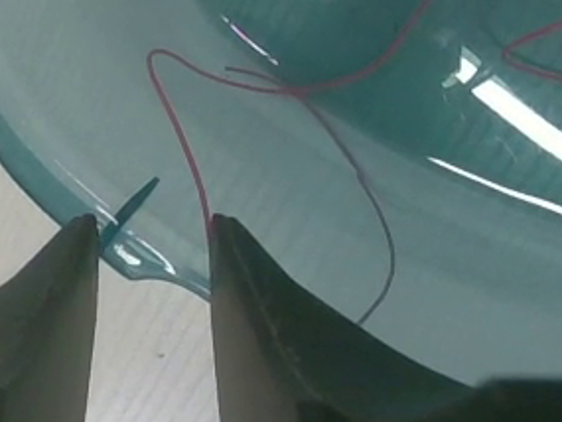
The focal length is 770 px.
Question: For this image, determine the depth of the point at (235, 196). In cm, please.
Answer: Estimated at 25.1 centimeters.

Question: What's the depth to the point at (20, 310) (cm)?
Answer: It's roughly 9.6 centimeters from the lens.

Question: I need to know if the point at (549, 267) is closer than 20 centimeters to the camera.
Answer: No

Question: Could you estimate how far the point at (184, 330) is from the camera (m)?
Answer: It's about 0.269 meters away.

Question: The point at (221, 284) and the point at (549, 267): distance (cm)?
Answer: 14.6 centimeters

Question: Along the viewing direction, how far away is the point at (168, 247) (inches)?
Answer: 6.7 inches, roughly.

